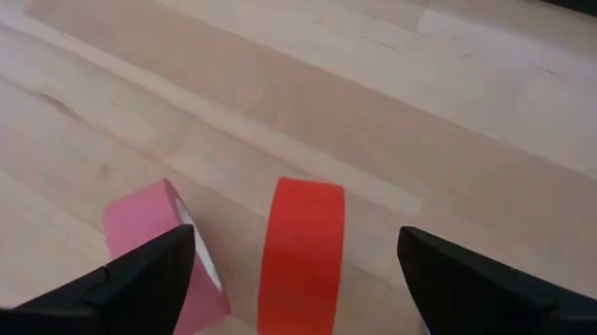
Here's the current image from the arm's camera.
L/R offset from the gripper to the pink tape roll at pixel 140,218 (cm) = 5.4 left
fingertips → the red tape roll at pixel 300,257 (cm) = 0.8
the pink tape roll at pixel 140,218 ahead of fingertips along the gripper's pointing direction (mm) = 7
